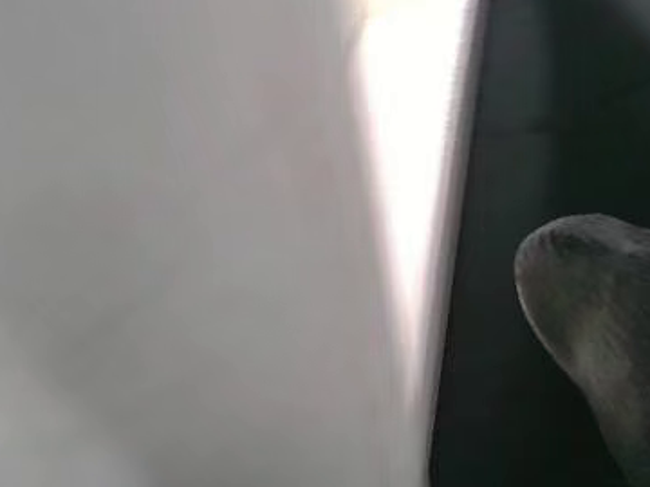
**how far is it the spot at (627, 289) to the spot at (623, 330)
In mm, please.**
4 millimeters

**Let me know the depth of the spot at (645, 368).
[a] 45 millimeters
[b] 16 millimeters
[c] 76 millimeters
[d] 27 millimeters**
[c]

**What distance separates the spot at (540, 269) from the spot at (645, 368) in mm?**
23 millimeters

**Tell me how far into the scene the spot at (580, 278) sits, measured from the camera.
[a] 50 millimeters
[b] 88 millimeters
[c] 16 millimeters
[d] 29 millimeters**
[b]

**Would you say the spot at (540, 269) sits under 170 millimeters away from the camera?
[a] No
[b] Yes**
[b]

